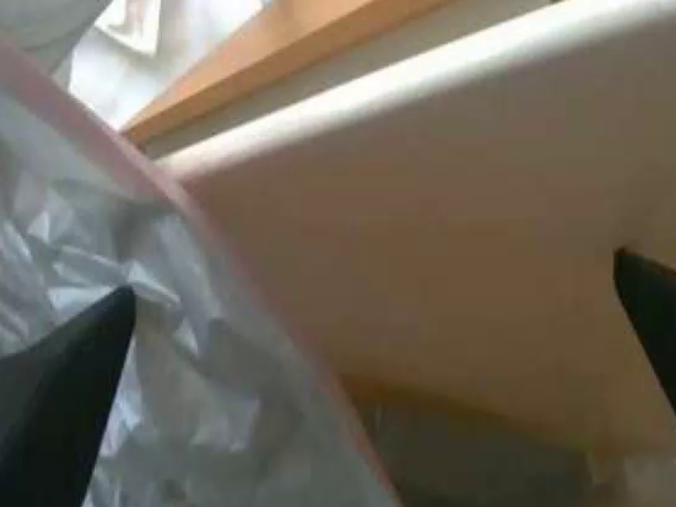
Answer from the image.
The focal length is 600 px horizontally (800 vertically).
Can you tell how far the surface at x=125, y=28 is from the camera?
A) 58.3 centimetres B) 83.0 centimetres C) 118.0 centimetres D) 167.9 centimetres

A)

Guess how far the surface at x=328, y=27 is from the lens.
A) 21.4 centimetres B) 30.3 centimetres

B)

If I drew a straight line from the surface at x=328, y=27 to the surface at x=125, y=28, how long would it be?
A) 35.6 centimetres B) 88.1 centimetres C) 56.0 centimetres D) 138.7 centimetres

A)

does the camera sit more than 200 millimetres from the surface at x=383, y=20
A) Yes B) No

A)

